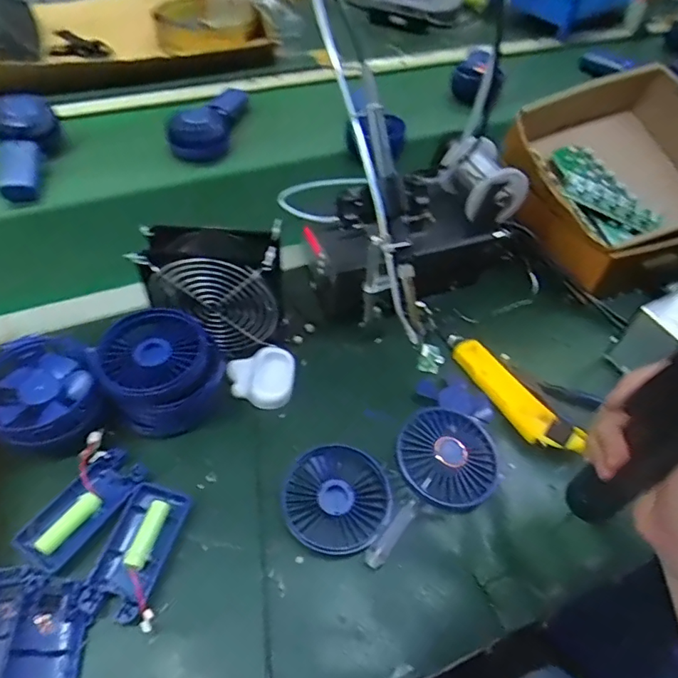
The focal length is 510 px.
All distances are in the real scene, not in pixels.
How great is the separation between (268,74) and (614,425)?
0.819 meters

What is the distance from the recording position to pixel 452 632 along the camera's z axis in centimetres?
36.5

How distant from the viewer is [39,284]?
0.704 metres

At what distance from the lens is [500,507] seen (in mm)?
425

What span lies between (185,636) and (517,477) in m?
0.288

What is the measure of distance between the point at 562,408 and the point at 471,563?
18.5 centimetres

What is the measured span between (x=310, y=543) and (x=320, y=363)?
18.4cm

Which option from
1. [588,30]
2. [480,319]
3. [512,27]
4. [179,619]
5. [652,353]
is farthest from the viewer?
[512,27]

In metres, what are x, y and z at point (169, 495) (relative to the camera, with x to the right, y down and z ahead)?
(-0.134, 0.124, 0.408)

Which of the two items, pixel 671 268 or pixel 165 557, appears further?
pixel 671 268

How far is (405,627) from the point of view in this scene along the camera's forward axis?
363mm

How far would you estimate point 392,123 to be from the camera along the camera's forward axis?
711mm

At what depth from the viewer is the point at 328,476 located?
42.5cm

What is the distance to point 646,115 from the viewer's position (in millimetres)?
615

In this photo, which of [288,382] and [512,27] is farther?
[512,27]

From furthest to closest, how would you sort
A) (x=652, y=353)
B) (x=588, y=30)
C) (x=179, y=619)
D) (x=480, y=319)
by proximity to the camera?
(x=588, y=30), (x=480, y=319), (x=652, y=353), (x=179, y=619)

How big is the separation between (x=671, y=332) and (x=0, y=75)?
3.177 ft

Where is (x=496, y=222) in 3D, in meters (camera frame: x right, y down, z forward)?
(0.164, -0.121, 0.535)

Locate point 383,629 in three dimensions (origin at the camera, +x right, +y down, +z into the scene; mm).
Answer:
(31, 203, 360)

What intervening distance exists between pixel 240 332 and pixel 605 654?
859mm

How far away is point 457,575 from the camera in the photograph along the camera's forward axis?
0.388 metres

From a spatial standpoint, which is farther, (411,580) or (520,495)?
(520,495)

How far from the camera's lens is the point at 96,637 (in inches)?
13.78
